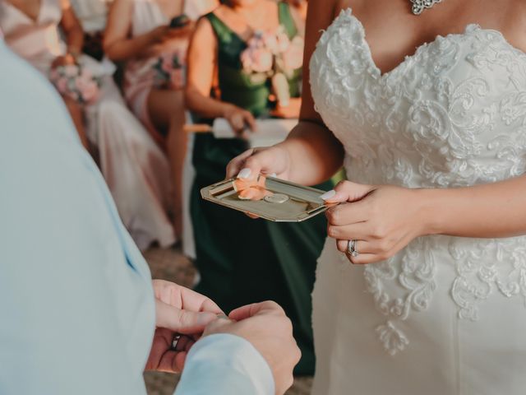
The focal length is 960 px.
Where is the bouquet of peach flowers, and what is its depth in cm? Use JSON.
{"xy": [273, 60], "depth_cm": 308.8}
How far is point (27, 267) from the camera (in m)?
1.243
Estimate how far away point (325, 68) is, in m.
1.964
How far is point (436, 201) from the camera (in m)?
1.769
